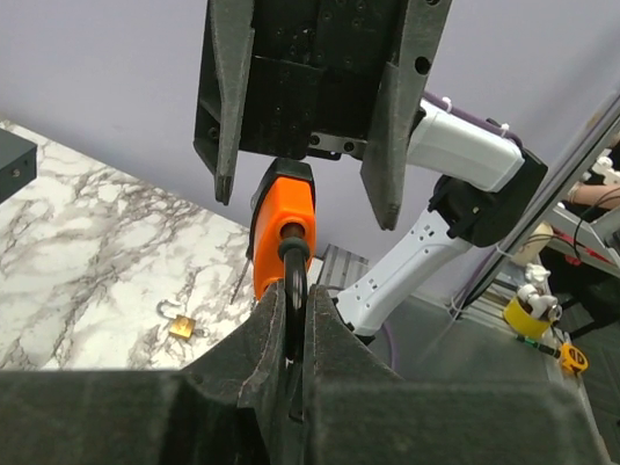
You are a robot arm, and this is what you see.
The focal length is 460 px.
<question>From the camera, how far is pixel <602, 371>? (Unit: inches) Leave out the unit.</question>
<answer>87.6</answer>
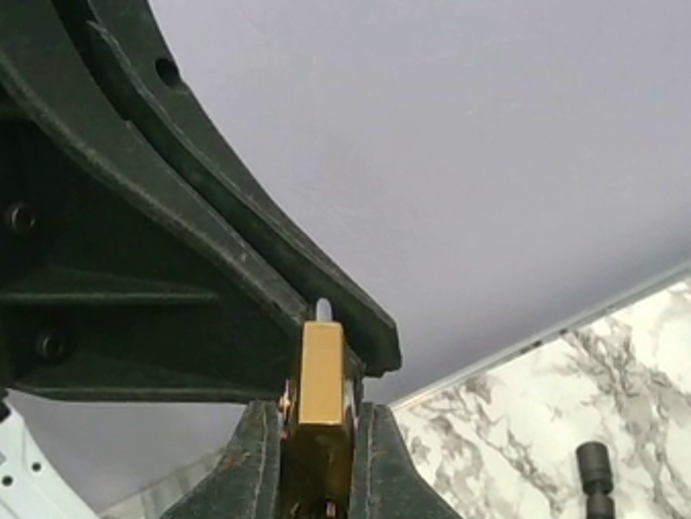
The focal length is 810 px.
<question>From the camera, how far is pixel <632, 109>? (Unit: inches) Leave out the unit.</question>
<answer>30.7</answer>
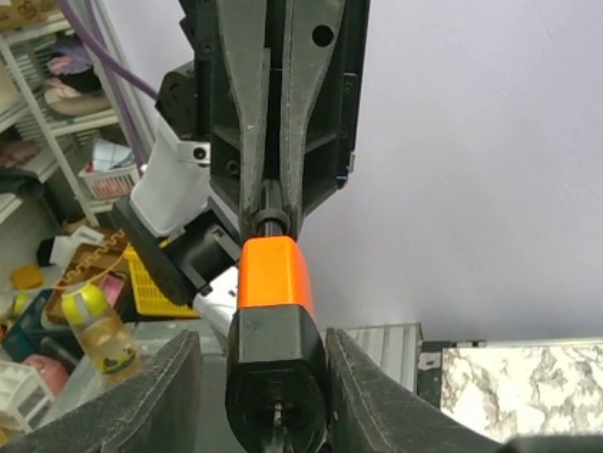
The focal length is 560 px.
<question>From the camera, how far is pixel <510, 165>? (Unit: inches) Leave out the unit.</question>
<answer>26.9</answer>
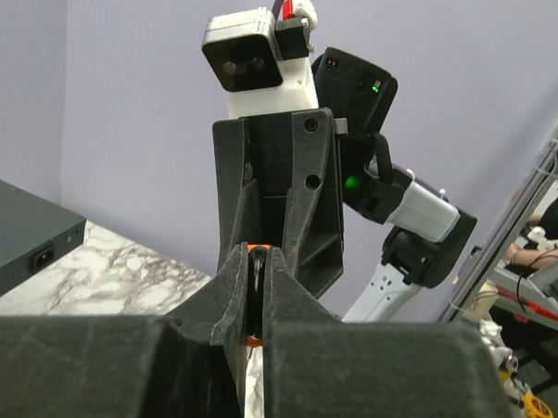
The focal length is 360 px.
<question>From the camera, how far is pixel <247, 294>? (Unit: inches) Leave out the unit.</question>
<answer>3.7</answer>
